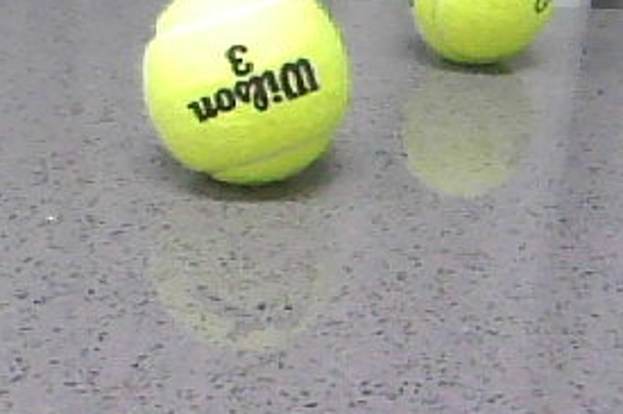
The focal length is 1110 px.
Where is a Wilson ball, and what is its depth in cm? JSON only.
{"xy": [248, 78], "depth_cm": 33.9}
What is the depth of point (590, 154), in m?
0.420
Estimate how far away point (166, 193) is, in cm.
36.9
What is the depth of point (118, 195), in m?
0.367
